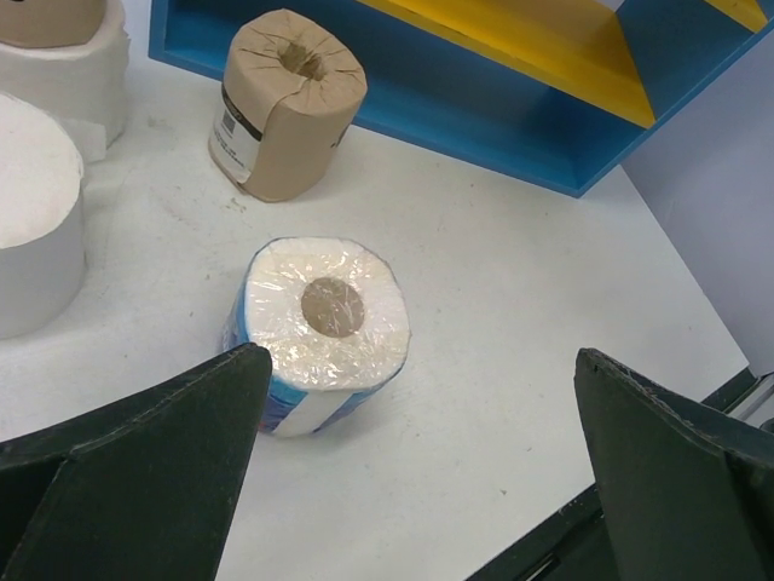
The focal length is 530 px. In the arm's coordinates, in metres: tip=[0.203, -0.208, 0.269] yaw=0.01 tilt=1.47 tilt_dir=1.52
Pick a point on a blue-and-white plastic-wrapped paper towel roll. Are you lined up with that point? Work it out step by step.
Blue-and-white plastic-wrapped paper towel roll: pixel (321, 311)
Where the gripper would land if it went straight down: (237, 508)
Gap right in the image ~ 0.007 m
Gap up in the image ~ 0.093 m
Image right, in the arm's axes = (cos(yaw), sin(yaw)) = (cos(0.01), sin(0.01)) = (1.000, 0.010)
Image up, in the arm's axes = (-sin(yaw), cos(yaw)) = (-0.010, 1.000)
Move = gap right * image right + gap up * image up = 0.007 * (1.000, 0.010) + 0.093 * (-0.010, 1.000) = (0.006, 0.093) m
Target = tip + move = (0.203, -0.208) + (0.006, 0.093) = (0.209, -0.115) m
Length of the move = sqrt(0.006**2 + 0.093**2) = 0.093 m
Lined up (within 0.02 m)? 0.093 >= 0.02, so no
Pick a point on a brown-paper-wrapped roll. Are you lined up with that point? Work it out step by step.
Brown-paper-wrapped roll: pixel (295, 75)
Where the gripper would land if it went straight down: (237, 508)
Gap right in the image ~ -0.041 m (measured in the arm's xy plane; from this camera angle, the point appears right of the landing spot)
Gap up in the image ~ 0.280 m
Image right, in the arm's axes = (cos(yaw), sin(yaw)) = (cos(0.01), sin(0.01)) = (1.000, 0.010)
Image up, in the arm's axes = (-sin(yaw), cos(yaw)) = (-0.010, 1.000)
Move = gap right * image right + gap up * image up = -0.041 * (1.000, 0.010) + 0.280 * (-0.010, 1.000) = (-0.044, 0.280) m
Target = tip + move = (0.203, -0.208) + (-0.044, 0.280) = (0.159, 0.072) m
Length of the move = sqrt((-0.044)**2 + 0.280**2) = 0.283 m
Lined up (within 0.02 m)? 0.283 >= 0.02, so no
